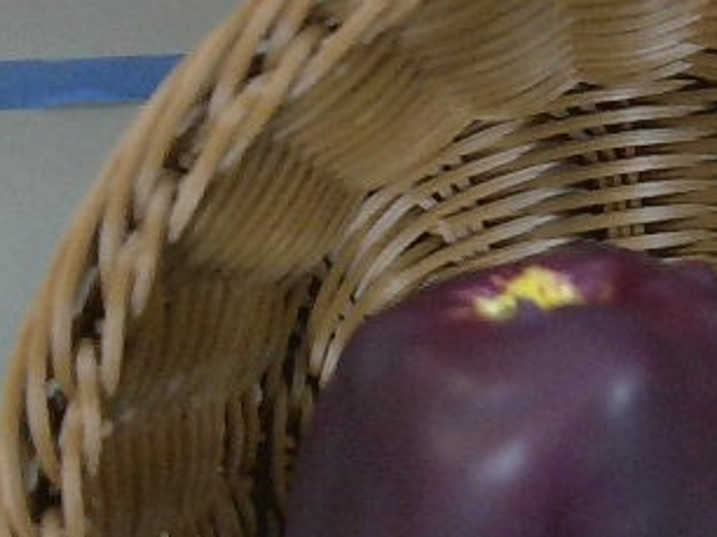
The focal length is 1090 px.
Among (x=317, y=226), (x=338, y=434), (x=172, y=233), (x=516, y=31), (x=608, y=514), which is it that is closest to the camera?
(x=608, y=514)

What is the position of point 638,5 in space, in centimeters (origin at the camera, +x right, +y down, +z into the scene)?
(5.1, -4.8, 19.4)

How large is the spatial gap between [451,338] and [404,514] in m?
0.023

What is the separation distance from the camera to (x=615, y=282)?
142 mm

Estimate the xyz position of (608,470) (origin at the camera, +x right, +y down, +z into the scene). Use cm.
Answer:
(3.0, 2.4, 12.9)

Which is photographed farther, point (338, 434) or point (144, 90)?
point (144, 90)

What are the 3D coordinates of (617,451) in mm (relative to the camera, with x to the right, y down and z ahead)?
(31, 22, 129)

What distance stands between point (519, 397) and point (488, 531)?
0.054 ft

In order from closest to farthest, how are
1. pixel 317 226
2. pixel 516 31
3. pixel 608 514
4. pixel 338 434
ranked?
pixel 608 514 < pixel 338 434 < pixel 516 31 < pixel 317 226

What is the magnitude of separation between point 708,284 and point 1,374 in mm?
152

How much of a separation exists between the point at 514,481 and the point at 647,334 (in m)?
0.025

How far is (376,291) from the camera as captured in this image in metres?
0.231

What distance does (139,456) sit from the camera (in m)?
0.189

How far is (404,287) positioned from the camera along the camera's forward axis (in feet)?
0.755

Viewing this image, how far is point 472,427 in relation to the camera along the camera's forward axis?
0.435ft

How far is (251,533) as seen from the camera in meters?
0.233

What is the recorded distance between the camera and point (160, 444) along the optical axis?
7.72 inches

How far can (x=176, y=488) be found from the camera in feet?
0.676

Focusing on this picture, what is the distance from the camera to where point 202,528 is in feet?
0.714

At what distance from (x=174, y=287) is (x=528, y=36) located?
0.076 metres

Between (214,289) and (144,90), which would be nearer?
(214,289)

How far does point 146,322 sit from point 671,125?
0.117 m
